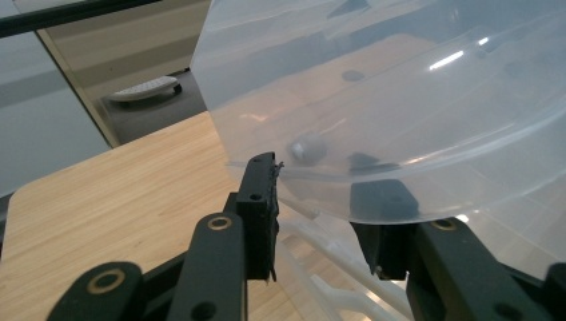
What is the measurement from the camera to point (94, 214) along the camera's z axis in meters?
0.348

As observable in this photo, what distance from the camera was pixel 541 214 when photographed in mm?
281

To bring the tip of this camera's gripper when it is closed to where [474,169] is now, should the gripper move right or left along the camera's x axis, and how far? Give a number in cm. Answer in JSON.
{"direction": "right", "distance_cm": 3.7}

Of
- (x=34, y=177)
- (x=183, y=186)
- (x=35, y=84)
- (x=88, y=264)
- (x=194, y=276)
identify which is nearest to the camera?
(x=194, y=276)

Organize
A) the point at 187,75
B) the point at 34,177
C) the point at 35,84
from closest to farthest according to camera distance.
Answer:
1. the point at 35,84
2. the point at 34,177
3. the point at 187,75

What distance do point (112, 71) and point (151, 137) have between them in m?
0.994

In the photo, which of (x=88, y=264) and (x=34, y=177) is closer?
(x=88, y=264)

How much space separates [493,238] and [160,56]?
1.393m

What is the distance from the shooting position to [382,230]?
80 millimetres

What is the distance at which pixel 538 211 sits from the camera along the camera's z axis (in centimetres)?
28.4

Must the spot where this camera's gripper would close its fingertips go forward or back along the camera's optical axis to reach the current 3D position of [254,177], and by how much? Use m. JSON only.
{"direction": "back", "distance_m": 0.021}

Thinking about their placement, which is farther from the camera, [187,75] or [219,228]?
[187,75]

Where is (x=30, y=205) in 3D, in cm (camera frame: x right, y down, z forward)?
(-32.6, 5.8, 37.0)

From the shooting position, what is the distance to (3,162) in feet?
3.806

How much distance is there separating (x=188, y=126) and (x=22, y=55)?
1.004 metres

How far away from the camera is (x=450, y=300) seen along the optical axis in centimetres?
5.4

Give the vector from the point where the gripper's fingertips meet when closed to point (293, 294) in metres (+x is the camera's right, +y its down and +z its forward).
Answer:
(-0.001, 0.109, 0.136)

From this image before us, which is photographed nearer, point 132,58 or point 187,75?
point 132,58

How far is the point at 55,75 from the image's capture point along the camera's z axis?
110.6 centimetres

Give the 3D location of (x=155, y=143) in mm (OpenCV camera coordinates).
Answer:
(-197, -25, 445)

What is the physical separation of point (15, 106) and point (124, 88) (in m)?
0.382

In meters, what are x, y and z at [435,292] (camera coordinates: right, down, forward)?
(0.036, 0.031, 0.068)

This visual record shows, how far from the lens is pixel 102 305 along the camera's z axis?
0.050 m

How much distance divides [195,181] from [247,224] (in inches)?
12.40

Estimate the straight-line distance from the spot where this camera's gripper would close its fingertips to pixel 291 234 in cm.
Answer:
19.2

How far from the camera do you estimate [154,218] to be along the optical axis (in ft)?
1.099

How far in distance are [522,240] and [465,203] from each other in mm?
268
